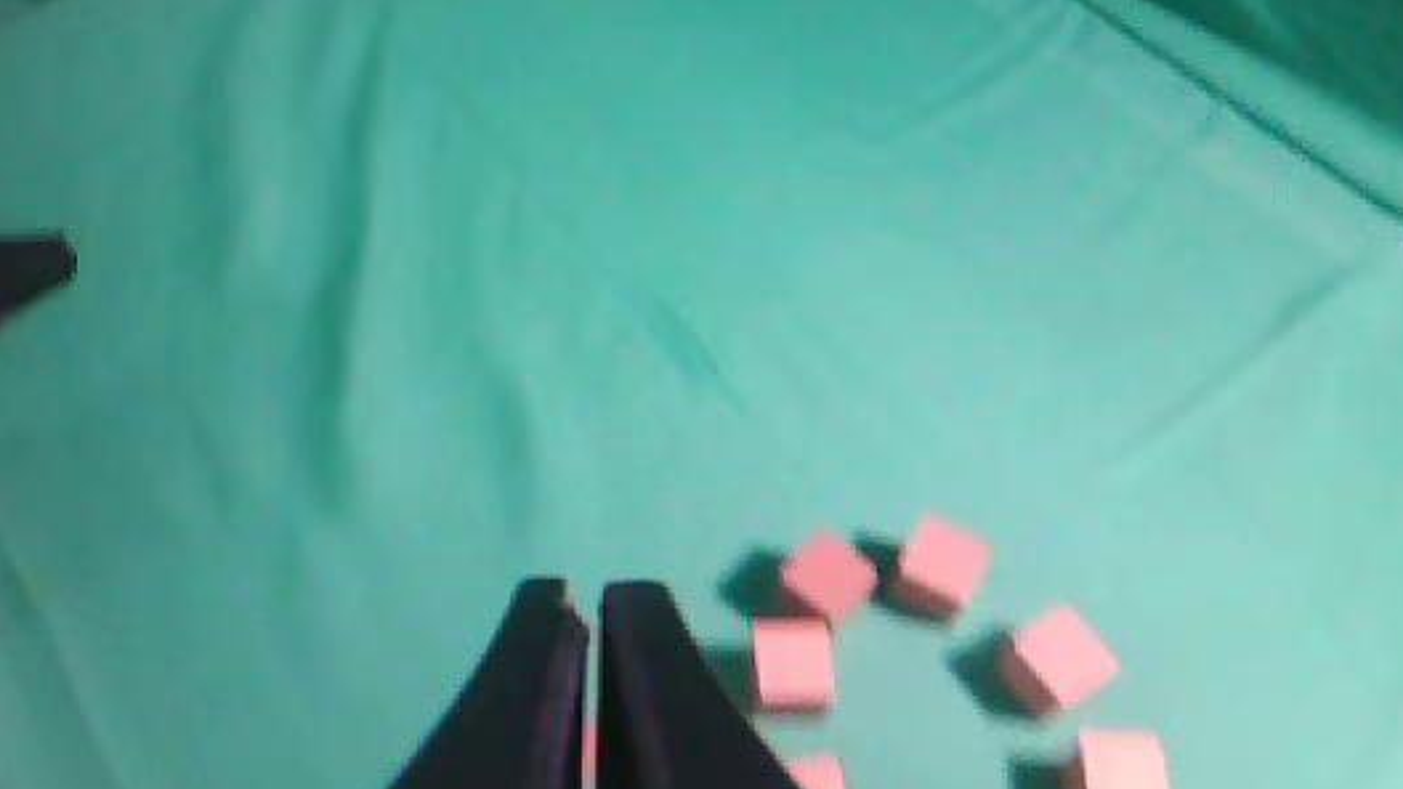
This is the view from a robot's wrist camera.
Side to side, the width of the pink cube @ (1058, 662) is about 4cm.
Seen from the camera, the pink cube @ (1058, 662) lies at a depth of 52cm.
